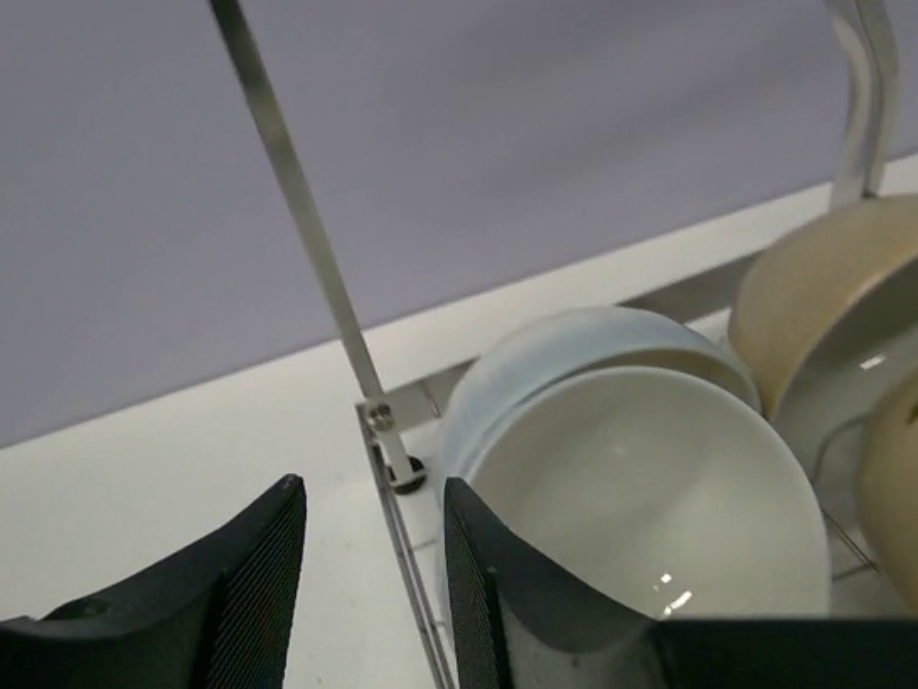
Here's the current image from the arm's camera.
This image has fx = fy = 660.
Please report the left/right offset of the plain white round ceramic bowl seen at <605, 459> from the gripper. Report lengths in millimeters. 74 millimeters right.
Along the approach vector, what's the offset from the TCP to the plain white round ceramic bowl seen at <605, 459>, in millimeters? 45 millimeters.
